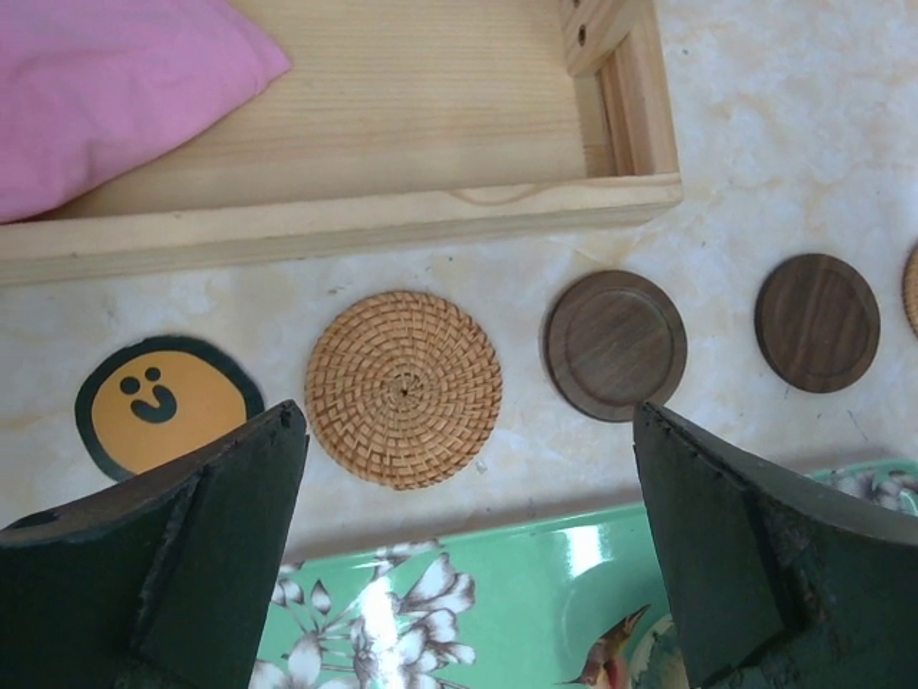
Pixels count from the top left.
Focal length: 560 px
Q1. the rattan coaster at (403, 376), width
I need it in mm. Tell me briefly.
A1. roughly 106 millimetres

Q2. Give the 3D distance separating the brown coaster at (617, 348) and the rattan coaster at (403, 376). I need it in mm. Tell me briefly.
A2. Somewhere around 127 millimetres.

Q3. If I'm looking through this camera, how far away is the rattan coaster at (403, 376), in mm? Tell me briefly.
A3. 308 millimetres.

